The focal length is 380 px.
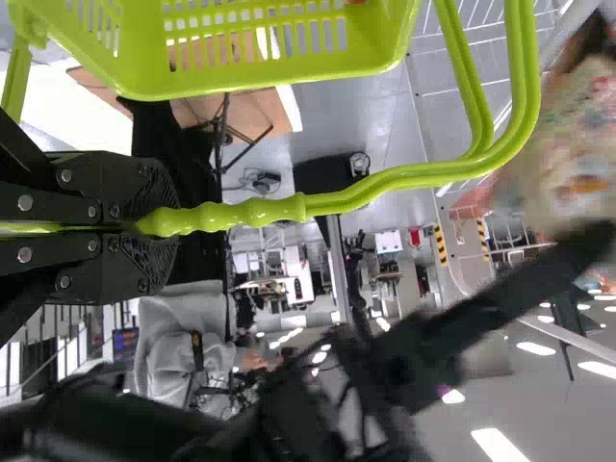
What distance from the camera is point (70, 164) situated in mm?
140

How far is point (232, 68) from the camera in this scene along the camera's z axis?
34.0cm

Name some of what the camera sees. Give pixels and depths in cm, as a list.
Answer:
- ribbed green grip (241, 212): 17.7 cm

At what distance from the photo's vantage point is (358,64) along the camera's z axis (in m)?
0.335

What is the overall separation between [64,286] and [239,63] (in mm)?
262

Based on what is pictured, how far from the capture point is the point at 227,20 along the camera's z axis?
333mm

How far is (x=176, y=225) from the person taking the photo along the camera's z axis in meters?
0.180

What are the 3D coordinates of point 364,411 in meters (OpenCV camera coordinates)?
(0.041, 0.132, 0.268)

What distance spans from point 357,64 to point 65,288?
0.948 ft

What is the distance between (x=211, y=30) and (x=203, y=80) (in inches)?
1.75

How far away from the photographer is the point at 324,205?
0.187 metres

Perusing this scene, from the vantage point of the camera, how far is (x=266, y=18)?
0.334 metres

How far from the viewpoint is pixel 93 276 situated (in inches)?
6.08

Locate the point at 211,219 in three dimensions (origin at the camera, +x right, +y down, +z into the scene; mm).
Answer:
(-45, -3, 176)
